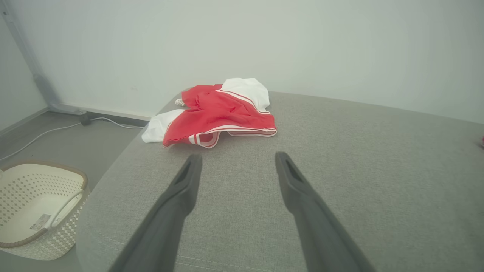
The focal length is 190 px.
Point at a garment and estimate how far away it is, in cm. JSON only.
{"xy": [219, 113], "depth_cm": 32.6}
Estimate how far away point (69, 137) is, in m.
0.911
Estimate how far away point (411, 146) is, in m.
0.368
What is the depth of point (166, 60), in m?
0.754
